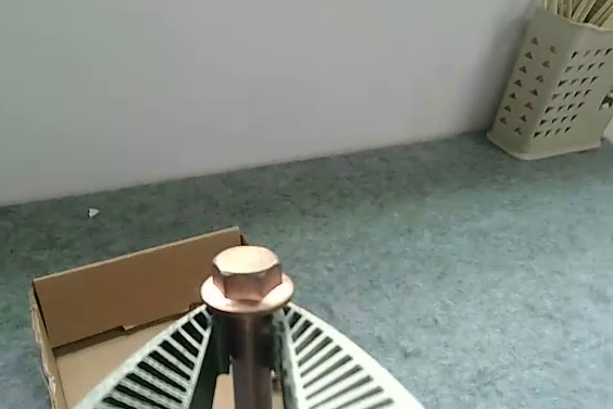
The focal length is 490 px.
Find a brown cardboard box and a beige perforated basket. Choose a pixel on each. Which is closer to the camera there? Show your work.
Brown cardboard box: at (95, 312), depth ≈ 33.8 cm
Beige perforated basket: at (555, 107), depth ≈ 56.5 cm
Depths: 33.8 < 56.5
Answer: brown cardboard box
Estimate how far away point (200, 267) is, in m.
0.366
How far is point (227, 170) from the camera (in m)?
0.531
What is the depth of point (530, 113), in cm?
57.9
